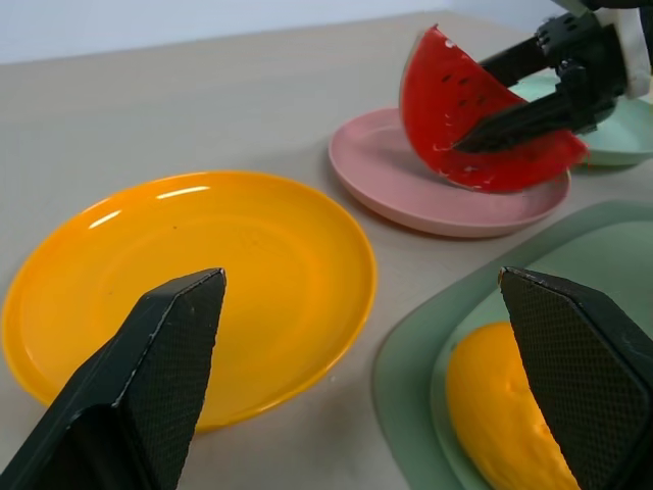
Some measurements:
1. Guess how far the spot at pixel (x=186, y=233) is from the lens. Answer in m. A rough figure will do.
About 0.27 meters from the camera.
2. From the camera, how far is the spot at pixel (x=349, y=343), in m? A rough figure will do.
I'd say 0.19 meters.
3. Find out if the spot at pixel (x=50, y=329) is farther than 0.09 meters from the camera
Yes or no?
Yes.
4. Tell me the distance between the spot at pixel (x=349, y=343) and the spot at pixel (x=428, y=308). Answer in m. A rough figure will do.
roughly 0.06 meters
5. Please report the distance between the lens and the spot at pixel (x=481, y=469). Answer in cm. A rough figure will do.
Maybe 15 centimeters.
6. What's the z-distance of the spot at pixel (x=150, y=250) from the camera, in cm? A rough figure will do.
25 centimeters or so.
